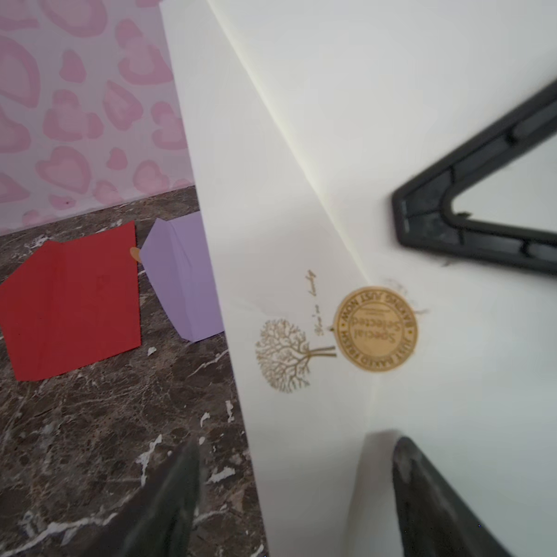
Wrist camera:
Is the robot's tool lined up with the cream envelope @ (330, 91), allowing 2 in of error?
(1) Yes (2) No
(2) No
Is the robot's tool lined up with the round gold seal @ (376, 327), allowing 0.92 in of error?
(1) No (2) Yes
(1) No
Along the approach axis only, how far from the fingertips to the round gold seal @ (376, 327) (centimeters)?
1.4 cm
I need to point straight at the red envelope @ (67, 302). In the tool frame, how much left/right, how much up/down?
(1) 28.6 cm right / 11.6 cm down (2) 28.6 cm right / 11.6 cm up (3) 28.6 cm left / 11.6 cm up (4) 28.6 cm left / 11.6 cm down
(4) 28.6 cm left / 11.6 cm down
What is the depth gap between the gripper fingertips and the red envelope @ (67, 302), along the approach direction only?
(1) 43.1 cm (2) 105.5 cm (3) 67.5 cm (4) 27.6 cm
(4) 27.6 cm
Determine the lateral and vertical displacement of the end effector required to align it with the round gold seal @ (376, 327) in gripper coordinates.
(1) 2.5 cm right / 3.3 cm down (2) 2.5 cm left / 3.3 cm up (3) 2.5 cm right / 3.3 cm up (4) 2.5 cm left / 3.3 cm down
(3) 2.5 cm right / 3.3 cm up
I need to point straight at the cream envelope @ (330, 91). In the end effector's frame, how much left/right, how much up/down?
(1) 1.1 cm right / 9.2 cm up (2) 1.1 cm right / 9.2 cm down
(1) 1.1 cm right / 9.2 cm up
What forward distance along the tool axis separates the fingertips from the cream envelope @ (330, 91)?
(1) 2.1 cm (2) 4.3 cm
(2) 4.3 cm
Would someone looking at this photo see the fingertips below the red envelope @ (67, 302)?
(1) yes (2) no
(1) yes
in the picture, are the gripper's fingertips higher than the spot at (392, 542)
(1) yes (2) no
(1) yes
